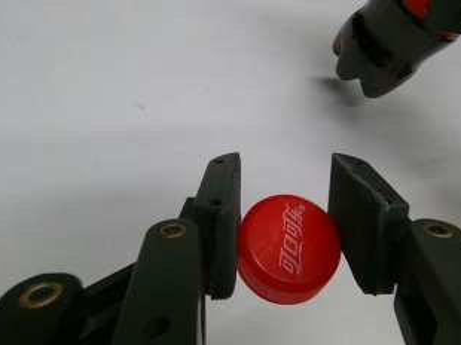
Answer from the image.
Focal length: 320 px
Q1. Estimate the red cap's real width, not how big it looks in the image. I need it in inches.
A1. 1.1 inches

